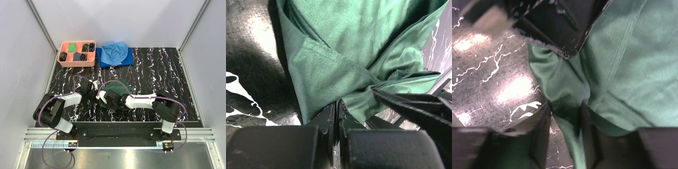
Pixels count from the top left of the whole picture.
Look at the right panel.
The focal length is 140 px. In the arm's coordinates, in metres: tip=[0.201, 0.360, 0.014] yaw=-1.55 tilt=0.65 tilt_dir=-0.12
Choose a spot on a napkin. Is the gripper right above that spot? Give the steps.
Napkin: pixel (568, 91)
Where the gripper would land: (564, 103)
Gap right in the image ≈ 0.002 m
Gap up in the image ≈ 0.017 m
Image right, in the arm's axes = (cos(yaw), sin(yaw)) = (cos(-1.55), sin(-1.55)) = (0.021, -1.000)
Image up, in the arm's axes = (-sin(yaw), cos(yaw)) = (1.000, 0.021)
Move = gap right × image right + gap up × image up = 0.002 × (0.021, -1.000) + 0.017 × (1.000, 0.021) = (0.017, -0.002) m
New position = tip + move = (0.201, 0.360) + (0.017, -0.002) = (0.218, 0.358) m
Length of the move = √(0.017² + (-0.002)²) = 0.017 m
Lined up (within 0.02 m)? 0.017 < 0.02, so yes
